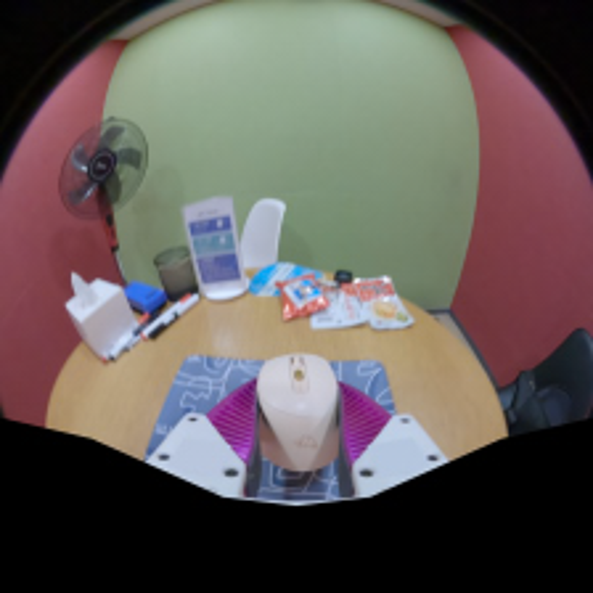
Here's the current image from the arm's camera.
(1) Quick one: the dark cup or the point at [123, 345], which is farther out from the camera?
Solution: dark cup
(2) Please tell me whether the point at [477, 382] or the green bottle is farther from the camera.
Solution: Not visible
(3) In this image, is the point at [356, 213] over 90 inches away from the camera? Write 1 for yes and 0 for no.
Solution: 0
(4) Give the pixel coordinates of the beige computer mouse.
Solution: [297, 409]
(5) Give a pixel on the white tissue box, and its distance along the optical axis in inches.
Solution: [104, 316], 12 inches
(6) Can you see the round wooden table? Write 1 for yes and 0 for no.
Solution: 1
